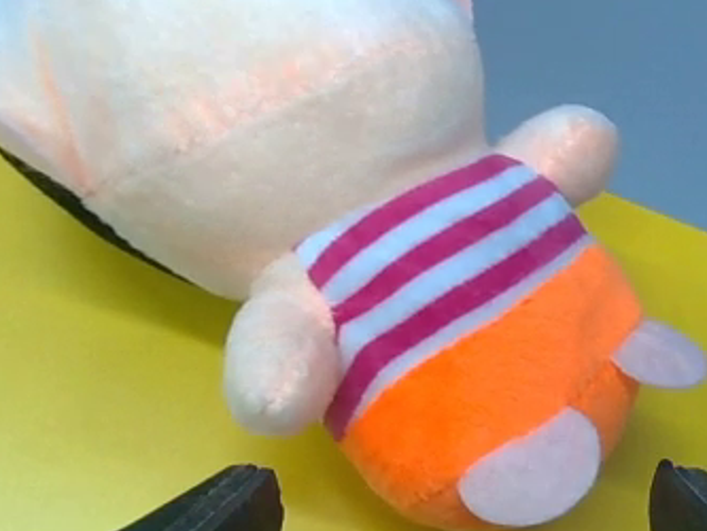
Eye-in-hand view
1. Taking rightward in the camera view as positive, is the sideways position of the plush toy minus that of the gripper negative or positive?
Negative
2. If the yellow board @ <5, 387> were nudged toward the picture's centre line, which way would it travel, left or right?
Right
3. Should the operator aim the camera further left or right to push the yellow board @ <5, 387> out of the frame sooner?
Right
